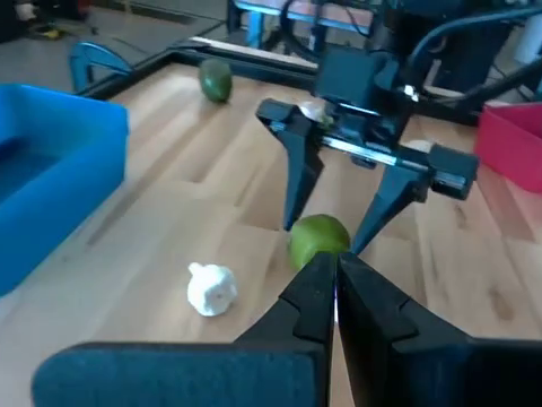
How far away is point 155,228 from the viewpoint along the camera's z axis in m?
0.318

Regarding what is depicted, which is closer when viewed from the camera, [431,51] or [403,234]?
[431,51]

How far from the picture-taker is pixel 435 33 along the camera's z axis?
238mm

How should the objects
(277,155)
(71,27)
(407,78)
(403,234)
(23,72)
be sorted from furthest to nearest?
(71,27) > (23,72) > (277,155) > (403,234) > (407,78)

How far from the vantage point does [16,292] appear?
0.257 meters

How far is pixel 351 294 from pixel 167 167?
1.132ft

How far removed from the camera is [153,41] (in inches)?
142.66

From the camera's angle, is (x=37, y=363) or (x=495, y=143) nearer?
(x=37, y=363)

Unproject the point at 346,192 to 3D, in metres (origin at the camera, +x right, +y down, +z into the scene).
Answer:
(0.082, -0.012, 0.394)

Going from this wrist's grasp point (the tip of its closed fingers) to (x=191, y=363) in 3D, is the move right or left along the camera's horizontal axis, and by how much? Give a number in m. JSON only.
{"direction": "left", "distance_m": 0.028}

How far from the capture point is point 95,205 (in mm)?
328

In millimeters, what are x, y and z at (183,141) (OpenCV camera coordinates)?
(-102, -73, 443)

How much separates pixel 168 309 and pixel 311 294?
205mm

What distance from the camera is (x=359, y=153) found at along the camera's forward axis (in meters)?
0.287

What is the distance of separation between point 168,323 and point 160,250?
0.070 m

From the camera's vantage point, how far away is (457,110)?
0.590 meters

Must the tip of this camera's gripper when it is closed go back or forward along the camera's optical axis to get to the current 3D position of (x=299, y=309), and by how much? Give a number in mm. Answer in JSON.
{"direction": "back", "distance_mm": 40}

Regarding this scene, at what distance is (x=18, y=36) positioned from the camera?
3.275 m

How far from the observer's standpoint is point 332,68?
0.236 metres

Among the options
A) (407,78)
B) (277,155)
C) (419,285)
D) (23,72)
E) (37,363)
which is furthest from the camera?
(23,72)

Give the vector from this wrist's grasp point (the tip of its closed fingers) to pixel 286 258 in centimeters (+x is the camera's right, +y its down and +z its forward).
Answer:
(-0.7, 2.6, 19.7)

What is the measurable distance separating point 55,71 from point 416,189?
3205 millimetres

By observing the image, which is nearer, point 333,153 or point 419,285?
point 419,285

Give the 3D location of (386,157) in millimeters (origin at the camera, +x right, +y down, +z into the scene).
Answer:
(87, -34, 268)

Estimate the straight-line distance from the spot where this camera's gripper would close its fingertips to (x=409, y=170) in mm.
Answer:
166

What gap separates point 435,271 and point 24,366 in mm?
300

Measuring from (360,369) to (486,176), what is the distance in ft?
1.536
